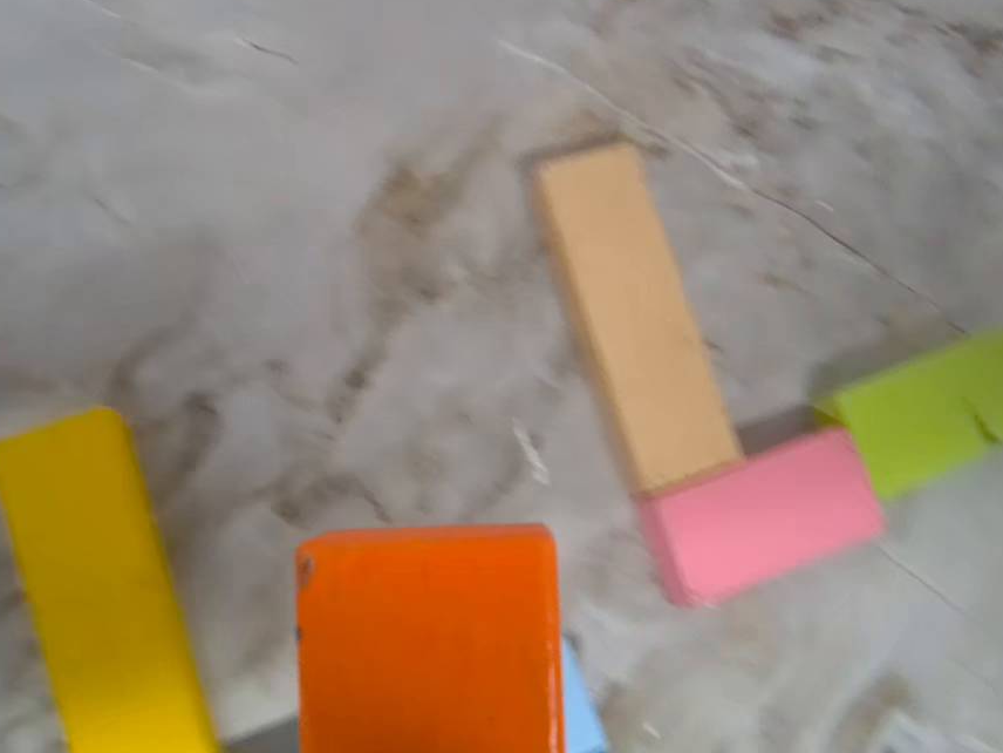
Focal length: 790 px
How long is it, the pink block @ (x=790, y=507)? Approx. 63 millimeters
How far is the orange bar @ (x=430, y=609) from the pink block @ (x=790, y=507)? Approx. 159 millimeters
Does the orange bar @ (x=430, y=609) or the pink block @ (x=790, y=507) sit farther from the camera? The pink block
